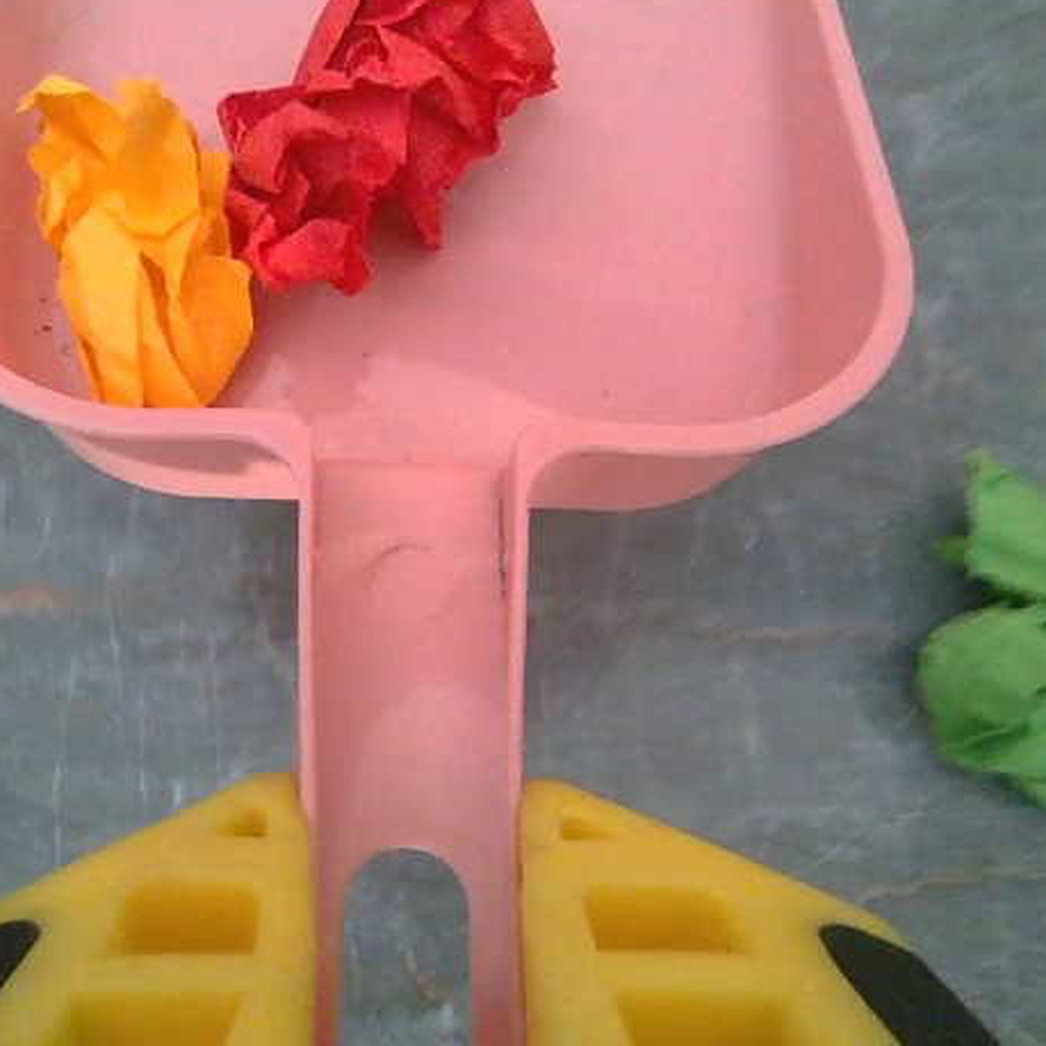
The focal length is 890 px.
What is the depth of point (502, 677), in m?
0.094
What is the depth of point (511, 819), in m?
0.085
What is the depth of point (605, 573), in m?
0.207
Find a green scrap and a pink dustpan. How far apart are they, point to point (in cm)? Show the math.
Green scrap: pixel (1033, 682), depth ~ 17.1 cm
Pink dustpan: pixel (668, 288), depth ~ 14.7 cm
Offset across the image ~ 10.5 cm
Depth offset = 17.1 - 14.7 = 2.4 cm
Straight-line distance = sqrt(offset across the image**2 + depth offset**2) = sqrt(10.5**2 + 2.4**2) = 10.8 cm
